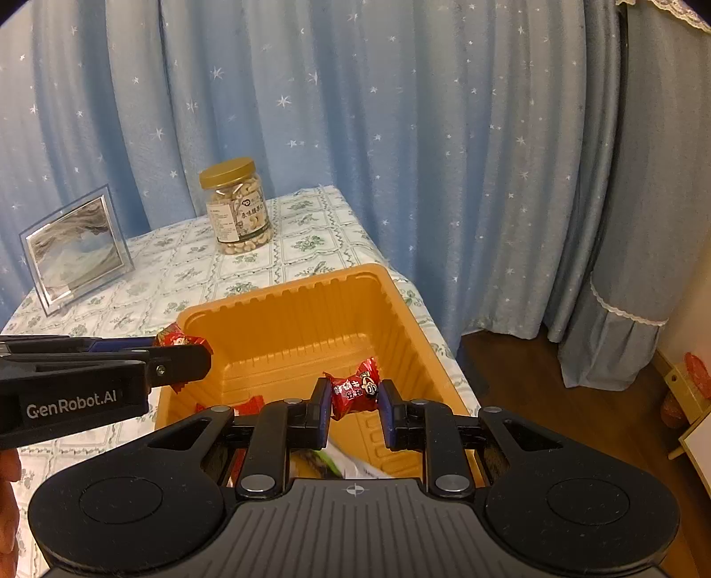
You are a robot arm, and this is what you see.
(1) In this picture, how far from the camera is the spot at (357,332)?
a) 91.3cm
b) 56.1cm
c) 21.2cm
d) 34.5cm
Solution: d) 34.5cm
(2) Depth of the spot at (470,183) from the viewer?
a) 81.1cm
b) 47.4cm
c) 237.6cm
d) 138.8cm
Solution: a) 81.1cm
(3) Hey, which is nearer the camera, the spot at (514,260) or the spot at (467,139)?
a) the spot at (467,139)
b) the spot at (514,260)
Solution: a) the spot at (467,139)
(4) What's the depth to the spot at (124,298)?
a) 45.5cm
b) 23.4cm
Solution: a) 45.5cm
(5) Guess how far the spot at (276,136) is from the lens.
a) 120.3cm
b) 66.0cm
Solution: b) 66.0cm
(6) Range to the spot at (100,279)?
a) 47.9cm
b) 115.7cm
c) 74.4cm
d) 30.8cm
Solution: a) 47.9cm
